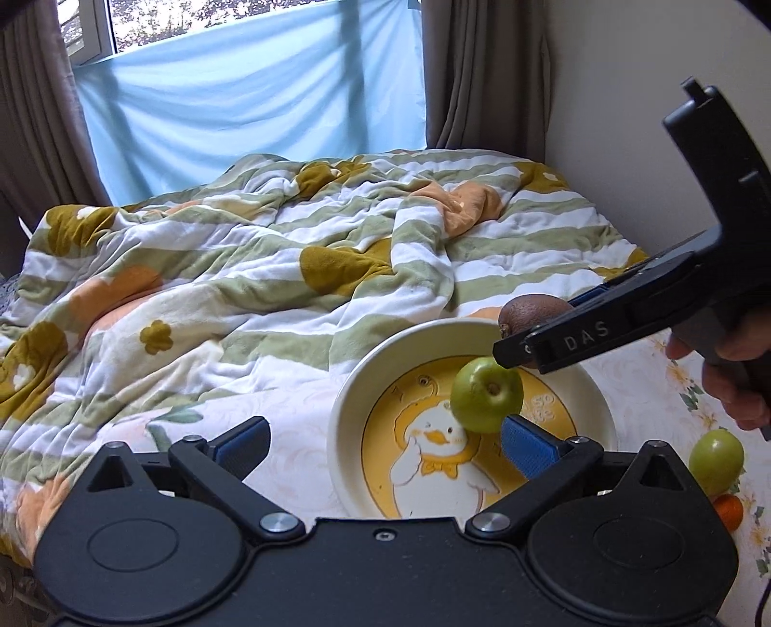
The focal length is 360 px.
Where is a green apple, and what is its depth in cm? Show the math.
Pixel: (485, 392)
Edges: (486, 356), (486, 432)
Apparent size = 432 - 356 = 76 px
Actual size ≈ 4.6 cm
Distance = focal length · actual size / apparent size = 360 · 4.6 / 76 = 21.8 cm
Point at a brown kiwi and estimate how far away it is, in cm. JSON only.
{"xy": [523, 312], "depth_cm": 21.1}
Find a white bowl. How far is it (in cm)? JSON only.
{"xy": [421, 345], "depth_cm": 28.3}
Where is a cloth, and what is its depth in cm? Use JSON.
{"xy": [485, 53], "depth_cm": 92.7}
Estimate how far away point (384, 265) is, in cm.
62.8
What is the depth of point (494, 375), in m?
0.204
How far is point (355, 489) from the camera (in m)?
0.210
